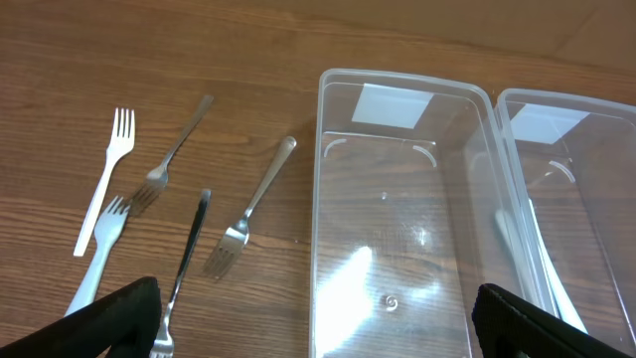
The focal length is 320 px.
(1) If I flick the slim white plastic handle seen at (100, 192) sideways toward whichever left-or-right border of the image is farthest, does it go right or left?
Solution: right
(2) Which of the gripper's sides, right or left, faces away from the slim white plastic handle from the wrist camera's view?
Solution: right
